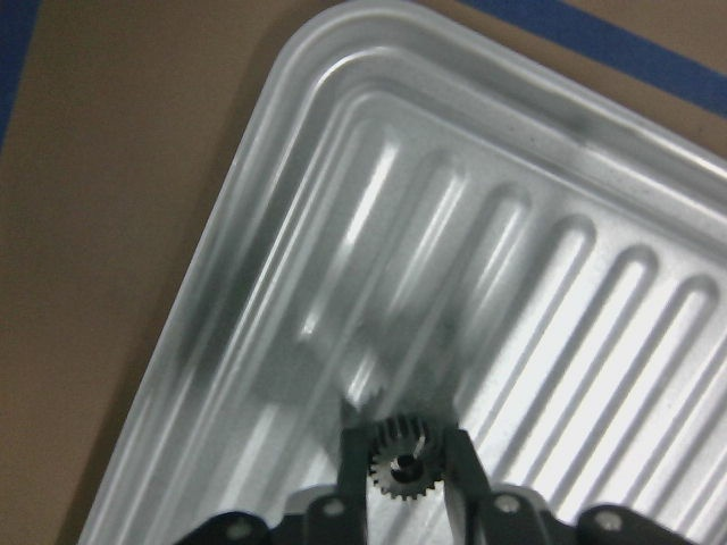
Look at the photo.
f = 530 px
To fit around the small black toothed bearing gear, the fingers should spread 2.0cm.
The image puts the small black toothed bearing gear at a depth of 14.3cm.
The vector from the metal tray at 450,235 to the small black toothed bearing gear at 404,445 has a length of 5.8cm.
